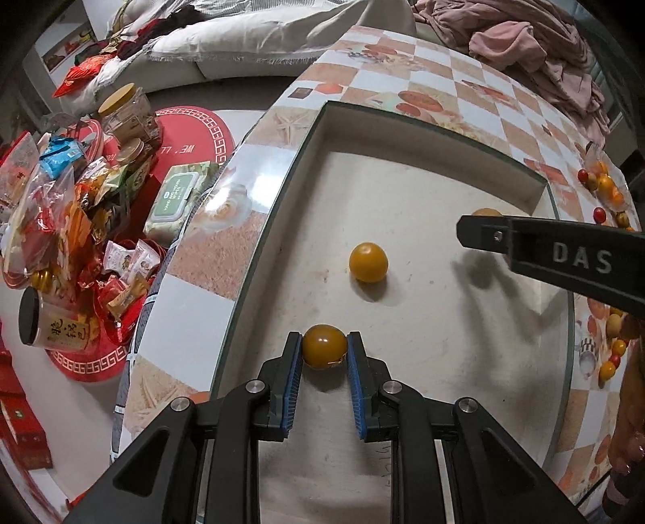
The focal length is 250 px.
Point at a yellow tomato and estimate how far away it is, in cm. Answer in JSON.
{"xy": [325, 346], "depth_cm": 11.1}
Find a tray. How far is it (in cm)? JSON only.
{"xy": [403, 193], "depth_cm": 16.8}
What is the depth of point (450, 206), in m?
0.166
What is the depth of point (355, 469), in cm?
10.9
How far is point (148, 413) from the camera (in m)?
0.118
